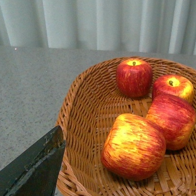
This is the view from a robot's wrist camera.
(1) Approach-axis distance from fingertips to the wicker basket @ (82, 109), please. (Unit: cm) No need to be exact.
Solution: ~17 centimetres.
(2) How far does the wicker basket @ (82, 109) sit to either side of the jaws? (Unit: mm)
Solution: Left by 72 millimetres.
